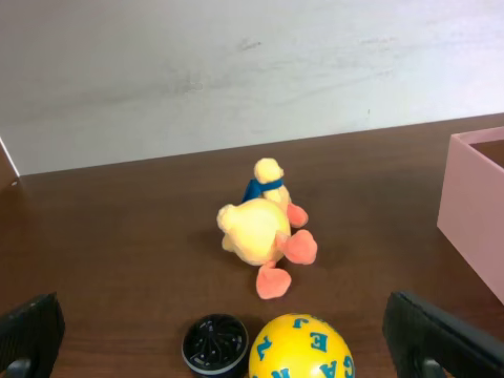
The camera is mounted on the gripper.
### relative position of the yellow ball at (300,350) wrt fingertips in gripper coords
right: 47 millimeters / down: 108 millimeters / forward: 73 millimeters

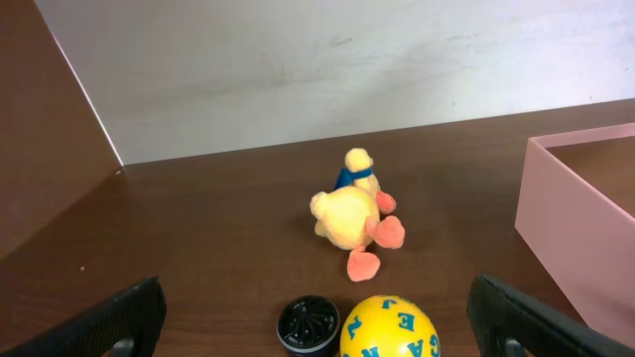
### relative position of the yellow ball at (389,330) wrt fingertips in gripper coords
right: 46 millimeters / down: 107 millimeters / forward: 73 millimeters

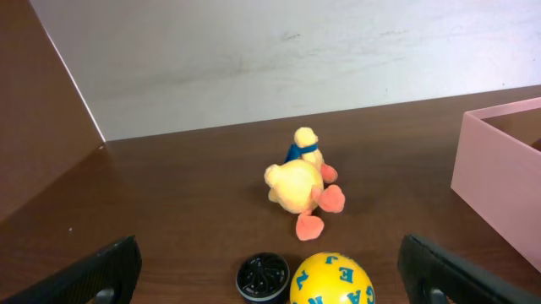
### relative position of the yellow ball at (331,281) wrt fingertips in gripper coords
right: 47 millimeters / down: 108 millimeters / forward: 73 millimeters

